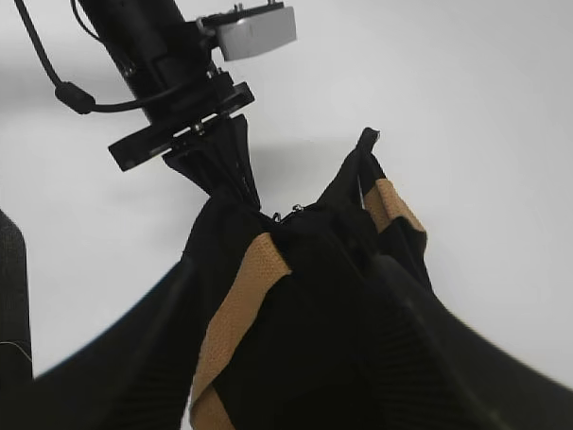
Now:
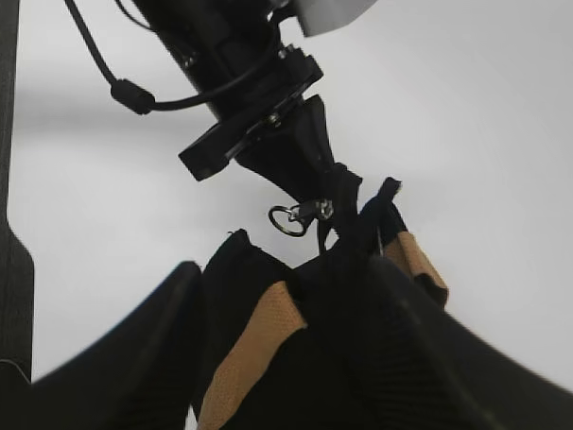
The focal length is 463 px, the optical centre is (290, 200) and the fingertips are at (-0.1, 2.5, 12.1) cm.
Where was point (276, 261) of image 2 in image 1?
[261, 215]
